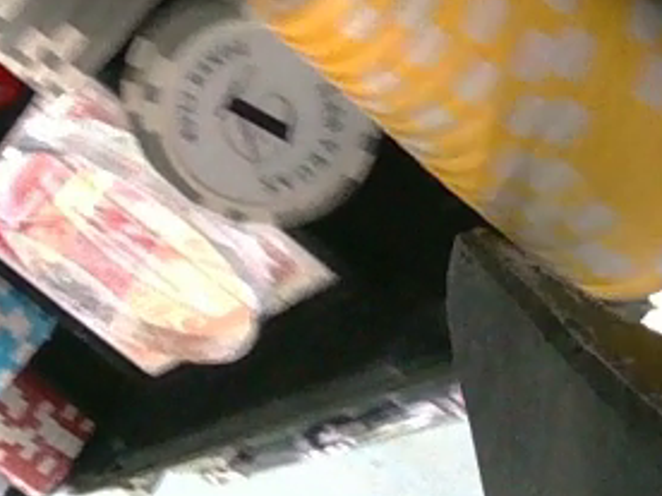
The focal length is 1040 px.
In this image, the depth of the spot at pixel (224, 231) is roughly 194mm.
Measured point to point, the spot at pixel (377, 279) and the spot at pixel (375, 65) are 72mm apart.
Comparing the spot at pixel (372, 374) and the spot at pixel (375, 65), the smaller distance from the camera belongs to the spot at pixel (375, 65).
Looking through the camera, the spot at pixel (205, 420) is about 241mm away.
In this image, the depth of the spot at pixel (101, 478) is roughly 299mm.
